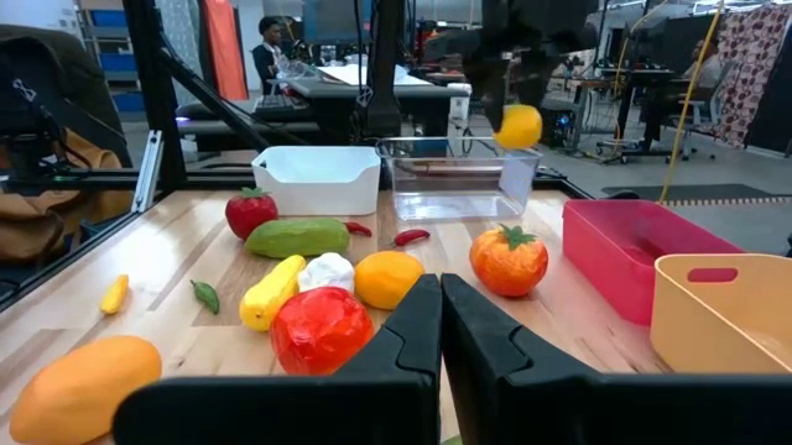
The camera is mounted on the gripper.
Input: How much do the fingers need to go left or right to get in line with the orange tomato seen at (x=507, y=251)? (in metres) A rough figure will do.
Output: 0.10 to the right
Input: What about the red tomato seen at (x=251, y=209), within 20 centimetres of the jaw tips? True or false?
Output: False
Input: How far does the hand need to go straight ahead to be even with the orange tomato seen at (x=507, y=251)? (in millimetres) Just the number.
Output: 274
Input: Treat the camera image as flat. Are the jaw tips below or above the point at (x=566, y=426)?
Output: Above
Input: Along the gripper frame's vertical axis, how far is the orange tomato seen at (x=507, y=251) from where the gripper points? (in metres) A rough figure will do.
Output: 0.11 down
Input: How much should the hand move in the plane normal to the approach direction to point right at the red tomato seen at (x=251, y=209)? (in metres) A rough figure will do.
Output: 0.20 to the left, 0.10 down
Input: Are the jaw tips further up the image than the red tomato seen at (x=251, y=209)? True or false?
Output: False
